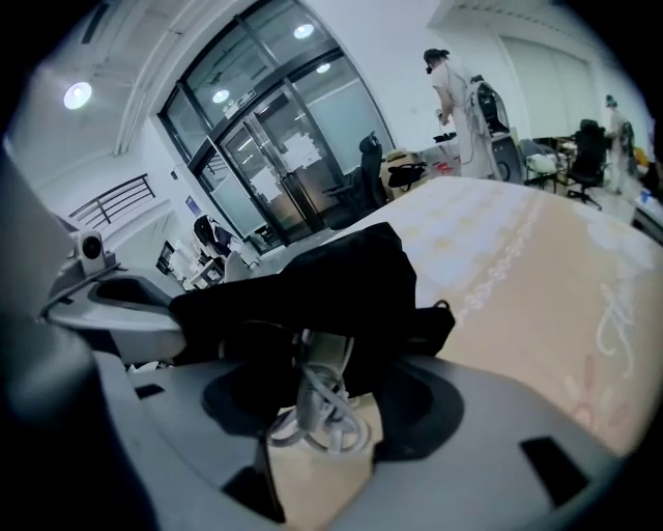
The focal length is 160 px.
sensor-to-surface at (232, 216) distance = 2.96 metres
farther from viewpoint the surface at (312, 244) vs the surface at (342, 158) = the surface at (312, 244)
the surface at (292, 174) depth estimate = 2.31 metres
